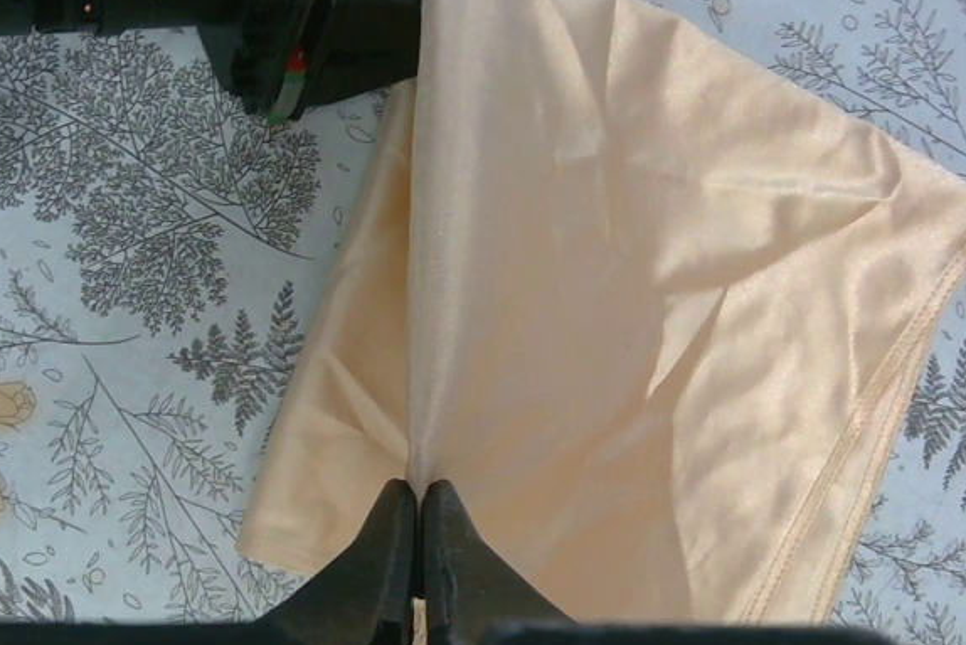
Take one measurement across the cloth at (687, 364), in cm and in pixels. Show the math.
Real size ≈ 23.2 cm
Opposite edges: (344, 243), (892, 437)
Size in pixels = √((892 − 344)² + (437 − 243)²) = 581 px
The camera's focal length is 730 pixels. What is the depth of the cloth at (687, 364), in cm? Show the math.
Depth = focal length × real size ÷ size in pixels = 730 × 23.2 ÷ 581 = 29.1 cm
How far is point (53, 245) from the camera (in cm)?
27.1
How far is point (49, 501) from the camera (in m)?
0.275
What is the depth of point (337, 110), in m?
0.277
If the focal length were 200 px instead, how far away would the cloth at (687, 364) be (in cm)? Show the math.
Depth = focal length × real size ÷ size in pixels = 200 × 23.2 ÷ 581 = 8.0 cm
